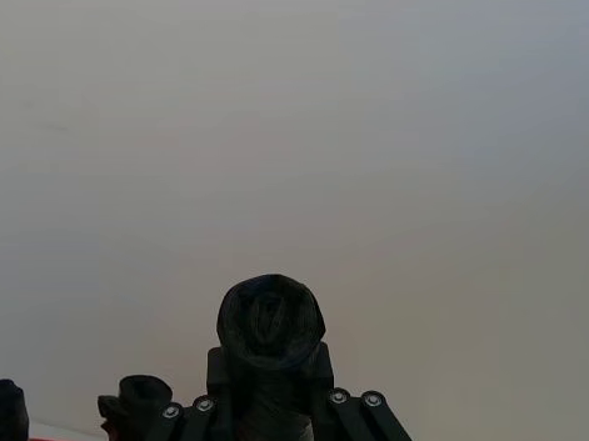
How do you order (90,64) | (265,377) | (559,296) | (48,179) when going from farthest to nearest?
(48,179) > (90,64) > (559,296) > (265,377)

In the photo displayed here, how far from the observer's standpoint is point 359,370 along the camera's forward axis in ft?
1.510

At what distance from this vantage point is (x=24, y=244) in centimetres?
51.5

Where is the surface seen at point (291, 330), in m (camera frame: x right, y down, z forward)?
(-0.001, 0.034, 0.153)

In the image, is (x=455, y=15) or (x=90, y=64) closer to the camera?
(x=455, y=15)

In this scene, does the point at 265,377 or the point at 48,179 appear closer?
the point at 265,377

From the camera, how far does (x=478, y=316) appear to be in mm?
428

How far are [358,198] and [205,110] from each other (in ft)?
0.519

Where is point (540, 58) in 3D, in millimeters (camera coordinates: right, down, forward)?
(184, -122, 379)

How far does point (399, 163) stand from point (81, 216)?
318 millimetres

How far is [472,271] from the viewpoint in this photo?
422mm

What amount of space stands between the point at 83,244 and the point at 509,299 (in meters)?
0.406

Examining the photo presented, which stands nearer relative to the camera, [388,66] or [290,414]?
[290,414]

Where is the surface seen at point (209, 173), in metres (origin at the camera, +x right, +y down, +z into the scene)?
(-0.079, -0.044, 0.453)

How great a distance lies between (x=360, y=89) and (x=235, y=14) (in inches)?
4.98

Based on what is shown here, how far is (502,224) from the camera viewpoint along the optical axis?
16.11 inches

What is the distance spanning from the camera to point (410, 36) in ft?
1.294

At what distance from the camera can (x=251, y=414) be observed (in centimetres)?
15.2

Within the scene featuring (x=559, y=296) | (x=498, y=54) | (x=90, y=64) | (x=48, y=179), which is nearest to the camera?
(x=498, y=54)

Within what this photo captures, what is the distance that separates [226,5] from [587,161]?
0.315m

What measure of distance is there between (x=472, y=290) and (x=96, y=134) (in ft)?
1.227

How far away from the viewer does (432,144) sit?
408mm

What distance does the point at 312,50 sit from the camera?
41.2 centimetres
